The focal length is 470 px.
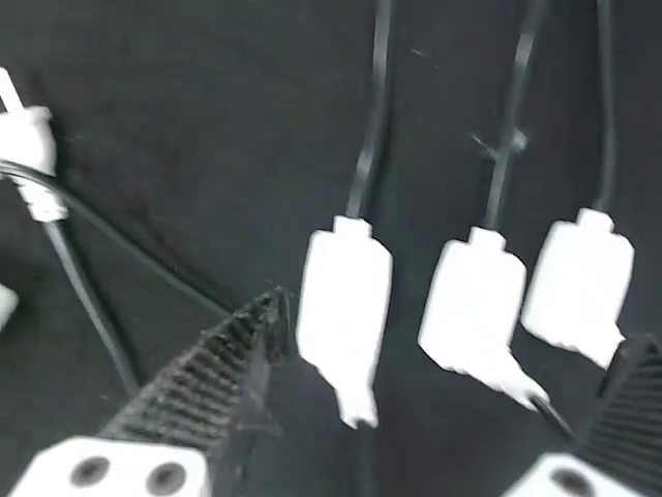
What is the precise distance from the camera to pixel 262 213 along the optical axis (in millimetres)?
191

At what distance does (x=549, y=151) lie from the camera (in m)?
0.20

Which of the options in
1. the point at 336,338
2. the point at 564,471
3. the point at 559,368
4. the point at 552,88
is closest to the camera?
the point at 564,471

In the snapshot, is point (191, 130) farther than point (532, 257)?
No

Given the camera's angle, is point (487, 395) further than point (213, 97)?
Yes

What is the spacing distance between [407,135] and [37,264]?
0.15m

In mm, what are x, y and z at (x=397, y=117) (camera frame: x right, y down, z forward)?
(30, -51, 192)

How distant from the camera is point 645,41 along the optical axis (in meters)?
0.20

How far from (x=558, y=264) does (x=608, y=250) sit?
0.02 metres

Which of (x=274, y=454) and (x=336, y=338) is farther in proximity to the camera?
(x=274, y=454)

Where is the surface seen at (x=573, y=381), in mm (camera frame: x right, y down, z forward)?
(118, 66, 223)

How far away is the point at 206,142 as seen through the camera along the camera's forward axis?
183 mm

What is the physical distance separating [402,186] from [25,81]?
0.15 meters

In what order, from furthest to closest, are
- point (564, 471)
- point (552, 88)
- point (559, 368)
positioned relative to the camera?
point (559, 368) > point (552, 88) > point (564, 471)

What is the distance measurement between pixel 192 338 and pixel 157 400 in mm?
107

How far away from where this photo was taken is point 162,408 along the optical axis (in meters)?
0.09

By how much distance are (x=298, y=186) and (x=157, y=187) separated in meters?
0.06

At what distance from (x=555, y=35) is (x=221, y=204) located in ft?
0.51

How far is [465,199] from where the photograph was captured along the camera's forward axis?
0.20 meters

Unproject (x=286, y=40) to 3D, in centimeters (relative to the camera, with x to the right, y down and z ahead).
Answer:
(-1.5, -7.8, 18.2)

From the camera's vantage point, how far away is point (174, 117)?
7.10 inches

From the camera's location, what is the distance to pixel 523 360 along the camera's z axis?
0.717 ft

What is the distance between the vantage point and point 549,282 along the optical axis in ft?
0.65
